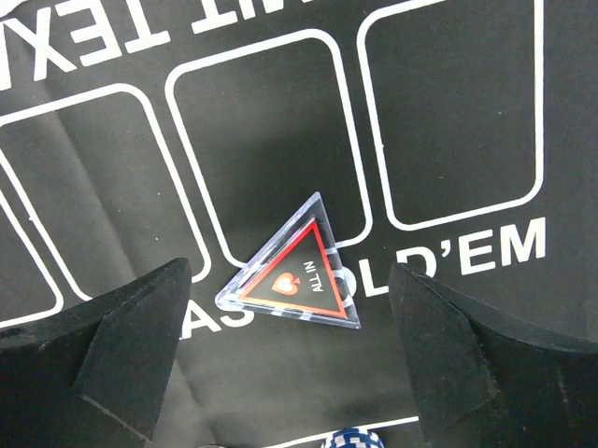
### The spot at pixel column 434, row 249 — depth (mm)? Roughly is fine.
about 177 mm

### Between the spot at pixel column 374, row 49 and the spot at pixel column 86, row 277, what's closest to the camera?
the spot at pixel column 374, row 49

### Which one is farther, camera-wise: the spot at pixel column 98, row 272 or the spot at pixel column 93, row 305?
the spot at pixel column 98, row 272

### How far away does the spot at pixel column 314, row 227 sit from the point where this was shot (mm)? Roughly is fine.
about 168 mm

### Tell me the distance from the viewpoint to the spot at pixel column 98, row 175. (in mm) Roughly is fine.
about 159 mm

### How far apart are the spot at pixel column 314, row 227 and the spot at pixel column 434, row 249 in real space, point to point (mm)? Roughly is fine.
about 60 mm

